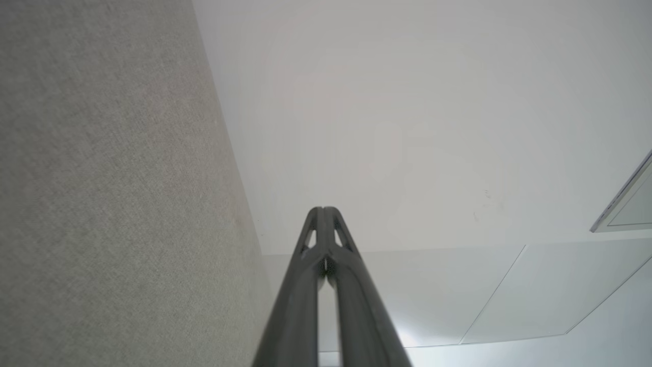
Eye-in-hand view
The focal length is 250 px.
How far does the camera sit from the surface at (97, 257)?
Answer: The surface at (97, 257) sits about 5.9 inches away.
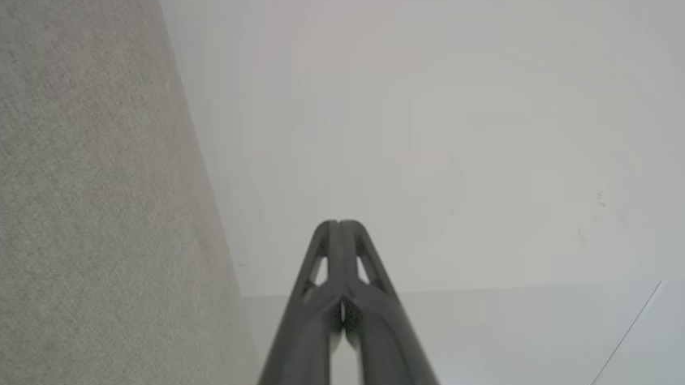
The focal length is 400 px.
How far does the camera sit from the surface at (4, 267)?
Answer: The surface at (4, 267) sits about 6.4 inches away.
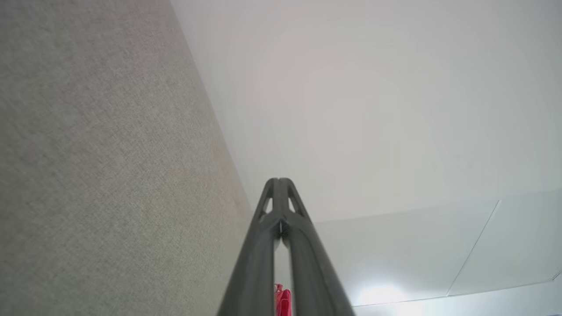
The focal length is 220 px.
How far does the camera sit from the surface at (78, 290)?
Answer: The surface at (78, 290) sits about 5.1 inches away.
